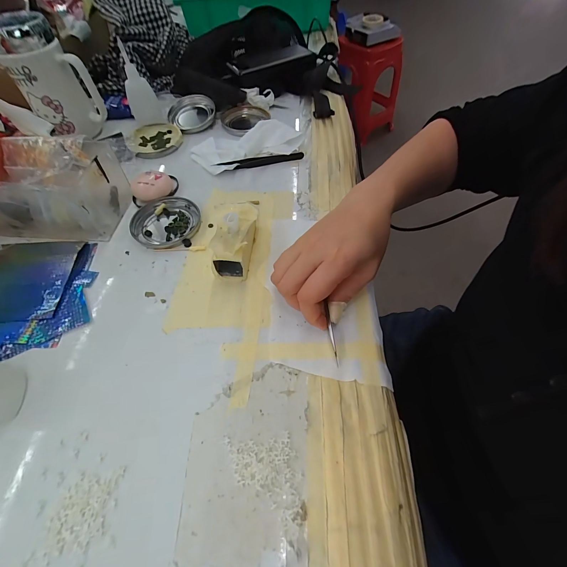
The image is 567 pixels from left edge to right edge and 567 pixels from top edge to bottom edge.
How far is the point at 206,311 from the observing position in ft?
0.906

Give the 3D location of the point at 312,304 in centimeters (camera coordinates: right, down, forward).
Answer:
(2.4, 1.7, 23.4)

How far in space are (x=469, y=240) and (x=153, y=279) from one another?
1304mm

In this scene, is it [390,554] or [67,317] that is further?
[67,317]

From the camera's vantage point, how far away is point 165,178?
0.362 meters

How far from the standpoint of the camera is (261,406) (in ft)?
0.748

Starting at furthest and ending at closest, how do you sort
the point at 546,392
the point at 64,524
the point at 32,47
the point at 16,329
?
the point at 32,47
the point at 16,329
the point at 64,524
the point at 546,392

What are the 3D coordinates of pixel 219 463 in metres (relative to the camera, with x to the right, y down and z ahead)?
(-0.046, 0.131, 0.206)

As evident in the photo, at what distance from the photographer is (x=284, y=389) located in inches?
9.28

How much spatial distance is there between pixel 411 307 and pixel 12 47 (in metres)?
1.391

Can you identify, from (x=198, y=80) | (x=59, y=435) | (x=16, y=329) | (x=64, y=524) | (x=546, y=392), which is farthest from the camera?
(x=198, y=80)

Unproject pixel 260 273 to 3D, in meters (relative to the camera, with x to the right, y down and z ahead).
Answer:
(-0.025, -0.011, 0.299)

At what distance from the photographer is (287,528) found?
0.185 meters

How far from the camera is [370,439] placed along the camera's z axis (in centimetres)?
20.7

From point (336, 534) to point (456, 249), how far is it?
4.262 feet

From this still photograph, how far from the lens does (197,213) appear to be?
0.351 m

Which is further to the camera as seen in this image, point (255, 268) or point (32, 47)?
point (32, 47)

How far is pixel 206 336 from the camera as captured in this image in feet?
0.854

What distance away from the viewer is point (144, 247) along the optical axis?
32.0 centimetres

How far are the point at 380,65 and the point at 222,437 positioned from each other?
1.976m

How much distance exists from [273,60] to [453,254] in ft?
3.564

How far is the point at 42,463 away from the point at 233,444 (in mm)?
140
